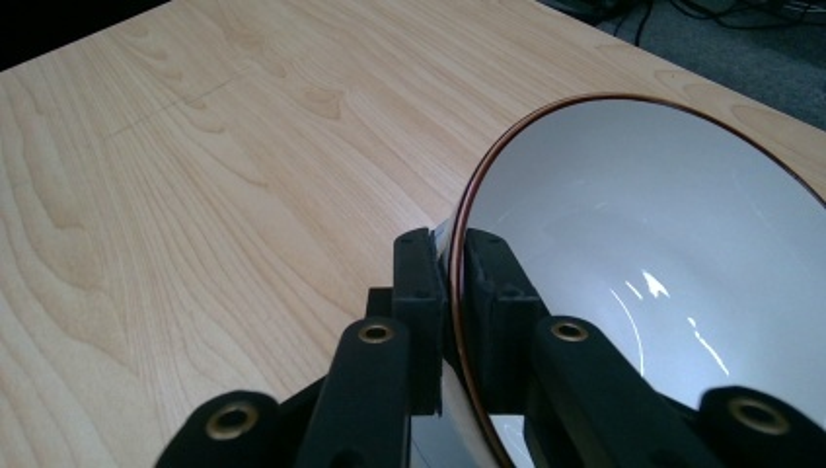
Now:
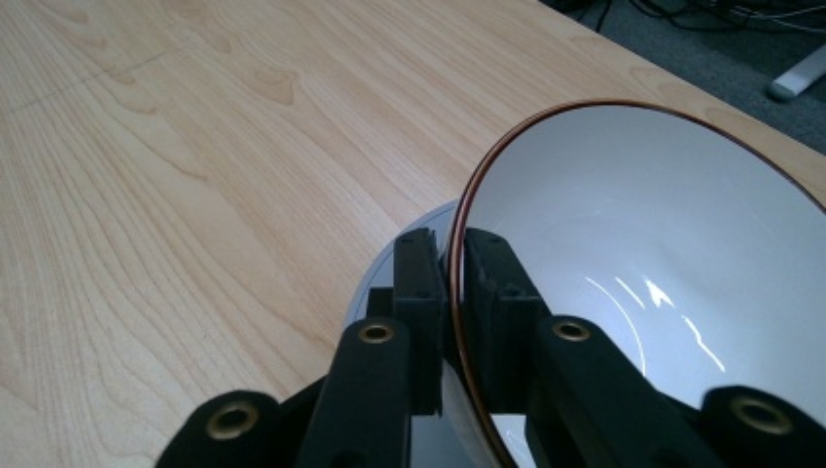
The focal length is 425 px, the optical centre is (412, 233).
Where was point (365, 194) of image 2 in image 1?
[404, 195]
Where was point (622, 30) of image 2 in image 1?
[664, 34]
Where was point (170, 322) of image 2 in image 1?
[240, 306]
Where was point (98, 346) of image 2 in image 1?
[182, 325]
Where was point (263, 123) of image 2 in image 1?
[315, 137]
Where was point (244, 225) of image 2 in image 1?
[300, 224]
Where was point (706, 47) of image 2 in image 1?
[758, 46]
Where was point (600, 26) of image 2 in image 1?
[641, 31]
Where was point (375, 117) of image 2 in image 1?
[412, 128]
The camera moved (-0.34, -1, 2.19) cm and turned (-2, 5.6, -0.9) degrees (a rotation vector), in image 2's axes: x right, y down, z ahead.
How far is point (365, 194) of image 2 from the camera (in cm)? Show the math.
Same point in image 1: (404, 195)
Lens distortion: small
Without the rotation = (404, 195) rotated by (2, -5.6, 0.9) degrees = (363, 179)
Shift in y = 179 - 194 = -15 px
Pixels from centre = 179 - 233 = -54 px
Depth = (focal length * move down - pixels from centre * move ahead) / shift = (425 * (-1) - (-54) * 2.19) / (-15) = (-425 - (-118.26)) / (-15) = -306.74 / (-15) = 20.4 cm
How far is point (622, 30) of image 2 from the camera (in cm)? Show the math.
Same point in image 1: (664, 34)
Lens distortion: small
Without the rotation = (664, 34) rotated by (2, -5.6, 0.9) degrees = (617, 30)
Shift in x = 617 - 622 = -5 px, too small to triangulate
Depth: about 150.2 cm
